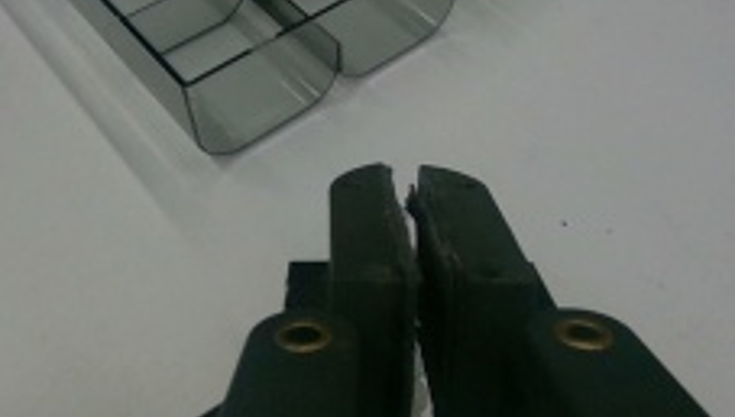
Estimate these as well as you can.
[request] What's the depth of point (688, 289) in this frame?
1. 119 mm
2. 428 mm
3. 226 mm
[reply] 3.
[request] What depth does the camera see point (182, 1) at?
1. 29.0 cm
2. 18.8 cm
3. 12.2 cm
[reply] 1.
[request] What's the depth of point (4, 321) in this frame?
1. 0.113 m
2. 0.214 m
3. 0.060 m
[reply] 2.
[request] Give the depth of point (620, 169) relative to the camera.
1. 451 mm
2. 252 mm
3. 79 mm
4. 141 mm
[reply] 2.
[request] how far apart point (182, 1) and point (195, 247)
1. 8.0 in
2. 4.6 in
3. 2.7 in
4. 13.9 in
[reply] 2.
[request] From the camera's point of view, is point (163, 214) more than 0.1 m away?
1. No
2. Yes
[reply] 2.
